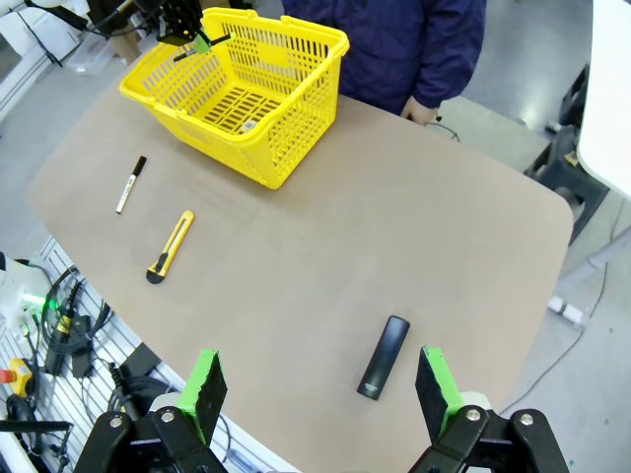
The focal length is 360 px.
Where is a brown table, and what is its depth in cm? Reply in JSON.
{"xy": [324, 246], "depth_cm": 56.3}
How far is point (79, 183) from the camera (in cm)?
72.1
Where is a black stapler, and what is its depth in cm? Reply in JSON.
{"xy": [384, 356], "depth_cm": 44.1}
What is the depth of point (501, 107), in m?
1.753
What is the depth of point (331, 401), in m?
0.471
